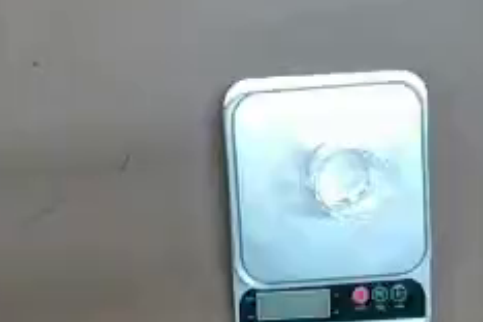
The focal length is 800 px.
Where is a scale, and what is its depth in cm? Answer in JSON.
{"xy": [325, 149], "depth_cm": 56.7}
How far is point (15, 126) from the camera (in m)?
0.599
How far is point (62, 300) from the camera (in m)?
0.616
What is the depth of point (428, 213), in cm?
57.4
